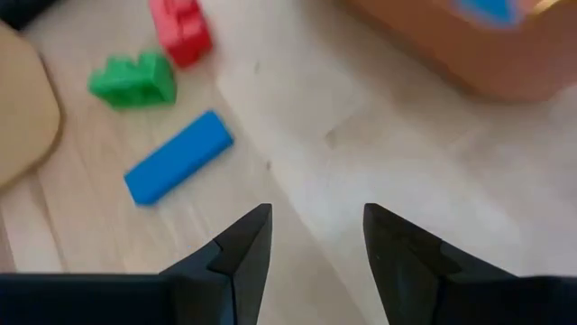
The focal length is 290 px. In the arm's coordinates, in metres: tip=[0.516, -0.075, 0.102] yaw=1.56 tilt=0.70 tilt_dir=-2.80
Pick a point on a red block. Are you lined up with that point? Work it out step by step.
Red block: pixel (182, 30)
Spot straight below the gripper: (346, 230)
Gap right in the image: about -0.120 m
Gap up in the image: about 0.158 m
Image right, in the arm's axes = (cos(yaw), sin(yaw)) = (cos(1.56), sin(1.56)) = (0.011, 1.000)
Image up, in the arm's axes = (-sin(yaw), cos(yaw)) = (-1.000, 0.011)
Move = gap right * image right + gap up * image up = -0.120 * (0.011, 1.000) + 0.158 * (-1.000, 0.011) = (-0.159, -0.118) m
Goal = tip + move = (0.516, -0.075) + (-0.159, -0.118) = (0.357, -0.193) m
Length of the move = sqrt((-0.159)^2 + (-0.118)^2) = 0.198 m
Lined up (within 0.02 m)? 0.198 >= 0.02, so no
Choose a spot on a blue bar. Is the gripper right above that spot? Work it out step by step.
Blue bar: pixel (178, 156)
Spot straight below the gripper: (346, 230)
Gap right in the image: about -0.123 m
Gap up in the image: about 0.056 m
Image right, in the arm's axes = (cos(yaw), sin(yaw)) = (cos(1.56), sin(1.56)) = (0.011, 1.000)
Image up, in the arm's axes = (-sin(yaw), cos(yaw)) = (-1.000, 0.011)
Move = gap right * image right + gap up * image up = -0.123 * (0.011, 1.000) + 0.056 * (-1.000, 0.011) = (-0.057, -0.122) m
Goal = tip + move = (0.516, -0.075) + (-0.057, -0.122) = (0.459, -0.197) m
Length of the move = sqrt((-0.057)^2 + (-0.122)^2) = 0.135 m
Lined up (within 0.02 m)? 0.135 >= 0.02, so no
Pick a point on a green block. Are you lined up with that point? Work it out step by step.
Green block: pixel (136, 78)
Spot straight below the gripper: (346, 230)
Gap right in the image: about -0.153 m
Gap up in the image: about 0.117 m
Image right, in the arm's axes = (cos(yaw), sin(yaw)) = (cos(1.56), sin(1.56)) = (0.011, 1.000)
Image up, in the arm's axes = (-sin(yaw), cos(yaw)) = (-1.000, 0.011)
Move = gap right * image right + gap up * image up = -0.153 * (0.011, 1.000) + 0.117 * (-1.000, 0.011) = (-0.119, -0.152) m
Goal = tip + move = (0.516, -0.075) + (-0.119, -0.152) = (0.397, -0.227) m
Length of the move = sqrt((-0.119)^2 + (-0.152)^2) = 0.193 m
Lined up (within 0.02 m)? 0.193 >= 0.02, so no
